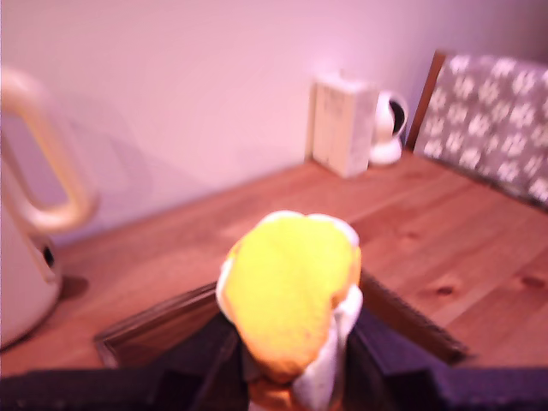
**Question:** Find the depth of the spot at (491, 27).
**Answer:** Approximately 76.3 cm

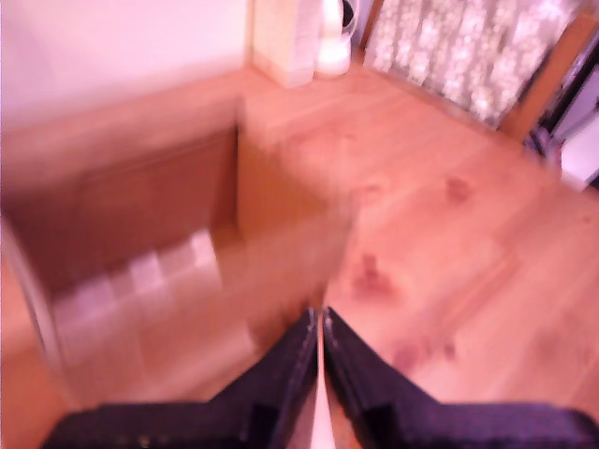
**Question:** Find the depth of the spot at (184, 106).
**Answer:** Approximately 55.1 cm

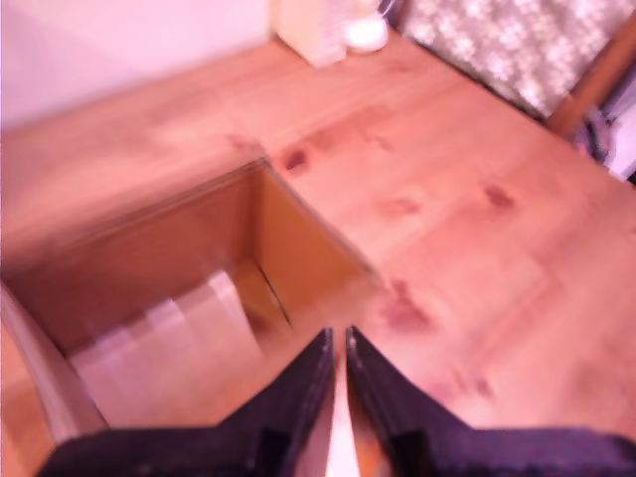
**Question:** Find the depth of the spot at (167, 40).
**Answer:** Approximately 54.3 cm

